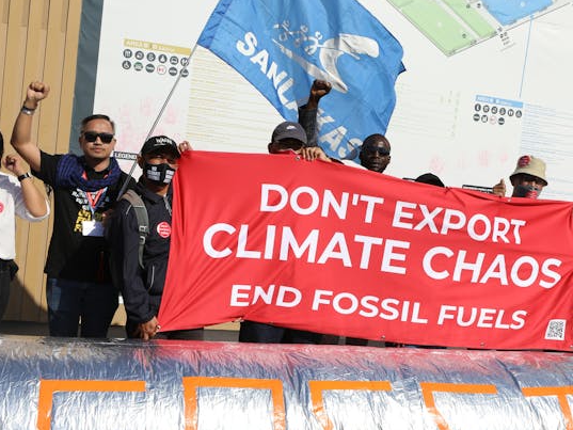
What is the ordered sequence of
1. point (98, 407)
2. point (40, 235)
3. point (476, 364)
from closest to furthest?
point (98, 407) → point (476, 364) → point (40, 235)

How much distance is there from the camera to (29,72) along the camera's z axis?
7017mm

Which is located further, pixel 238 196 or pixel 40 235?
pixel 40 235

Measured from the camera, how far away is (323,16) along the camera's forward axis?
4819 millimetres

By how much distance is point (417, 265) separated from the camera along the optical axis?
4.41 m

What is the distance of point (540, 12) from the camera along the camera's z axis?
8.15 metres

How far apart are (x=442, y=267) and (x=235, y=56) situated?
1.63 meters

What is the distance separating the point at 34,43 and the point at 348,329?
4.21 meters

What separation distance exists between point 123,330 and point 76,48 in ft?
8.21

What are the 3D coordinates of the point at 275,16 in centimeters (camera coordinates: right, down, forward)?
(-6, -112, 463)

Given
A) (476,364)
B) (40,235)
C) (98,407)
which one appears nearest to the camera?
(98,407)

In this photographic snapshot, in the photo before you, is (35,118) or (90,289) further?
(35,118)

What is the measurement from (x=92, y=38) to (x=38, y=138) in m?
0.98

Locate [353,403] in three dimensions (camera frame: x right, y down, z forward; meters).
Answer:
(0.30, 0.83, 3.61)

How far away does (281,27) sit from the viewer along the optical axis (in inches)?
183

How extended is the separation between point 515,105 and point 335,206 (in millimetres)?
4469

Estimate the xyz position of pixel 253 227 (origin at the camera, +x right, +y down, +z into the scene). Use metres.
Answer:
(-0.17, 0.06, 4.16)

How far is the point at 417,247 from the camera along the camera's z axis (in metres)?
4.42

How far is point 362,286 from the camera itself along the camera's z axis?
170 inches

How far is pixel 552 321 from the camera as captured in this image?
4.66 metres

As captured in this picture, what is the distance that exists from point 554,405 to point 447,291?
0.86 m

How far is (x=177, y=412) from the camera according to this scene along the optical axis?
3.36 metres
